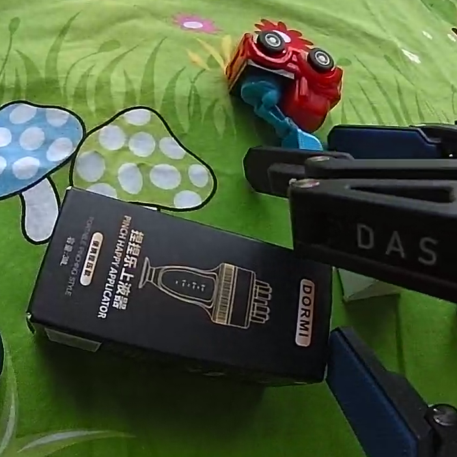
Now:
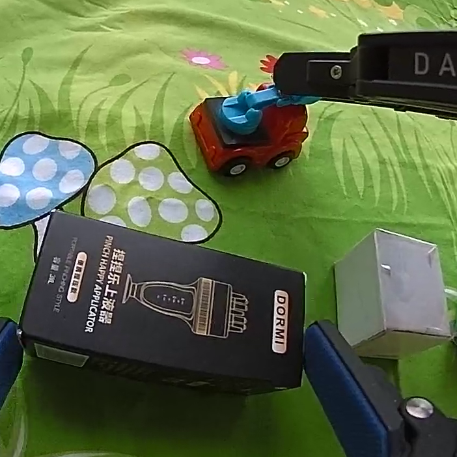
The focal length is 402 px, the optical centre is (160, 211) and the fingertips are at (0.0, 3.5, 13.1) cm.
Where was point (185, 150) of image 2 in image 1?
[177, 115]
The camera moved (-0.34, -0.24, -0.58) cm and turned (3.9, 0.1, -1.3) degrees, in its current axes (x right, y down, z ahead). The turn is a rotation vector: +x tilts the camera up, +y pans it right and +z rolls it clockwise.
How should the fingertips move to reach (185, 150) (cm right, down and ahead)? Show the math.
In image 1: (177, 115)
Lens distortion: small
Without the rotation = (177, 115) rotated by (-3.9, -0.1, 1.3) degrees = (178, 144)
Disparity in x = 178 - 185 = -7 px, too small to triangulate
Depth by eye ~ 18.4 cm
Right of the camera = (x - centre x) * depth / focal length = (185 - 160) * 18.4 / 402 = 1.1 cm
Down from the camera = (y - centre y) * depth / focal length = (150 - 211) * 18.4 / 402 = -2.8 cm
From the fingertips = (right, down, depth) - fingertips = (1.1, -2.8, 18.4) - (0.0, 3.5, 13.1) = (1.1, -6.3, 5.3) cm
Between the fingers? no
